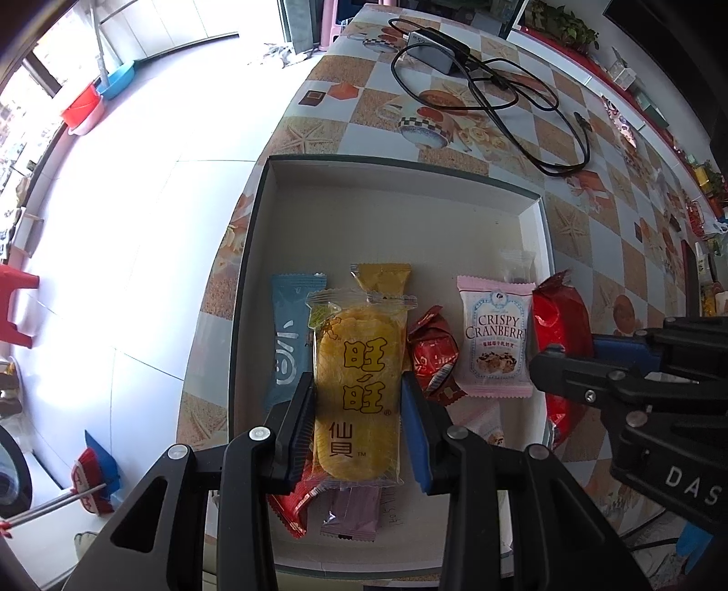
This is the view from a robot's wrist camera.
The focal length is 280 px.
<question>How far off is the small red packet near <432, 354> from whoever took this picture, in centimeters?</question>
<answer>Estimated at 16.1 cm.</answer>
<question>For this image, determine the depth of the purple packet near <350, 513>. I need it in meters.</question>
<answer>It's about 0.152 m away.</answer>
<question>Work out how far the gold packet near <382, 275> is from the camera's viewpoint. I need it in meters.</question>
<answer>About 0.178 m from the camera.</answer>
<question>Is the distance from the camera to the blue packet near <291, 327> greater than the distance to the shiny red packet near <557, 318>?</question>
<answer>yes</answer>
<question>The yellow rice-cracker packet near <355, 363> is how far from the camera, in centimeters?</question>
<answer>11.2 cm or so.</answer>
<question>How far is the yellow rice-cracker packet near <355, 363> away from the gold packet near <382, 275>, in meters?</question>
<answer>My estimate is 0.081 m.</answer>
